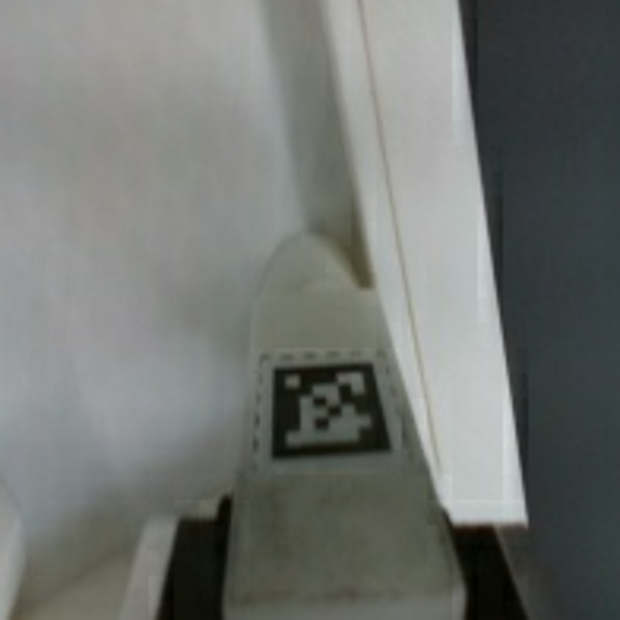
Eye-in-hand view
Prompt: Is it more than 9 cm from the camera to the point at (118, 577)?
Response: Yes.

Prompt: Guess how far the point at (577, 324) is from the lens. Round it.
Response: The point at (577, 324) sits about 16 cm away.

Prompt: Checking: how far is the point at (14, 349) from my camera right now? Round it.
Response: Approximately 15 cm.

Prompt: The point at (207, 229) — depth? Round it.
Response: I'd estimate 15 cm.

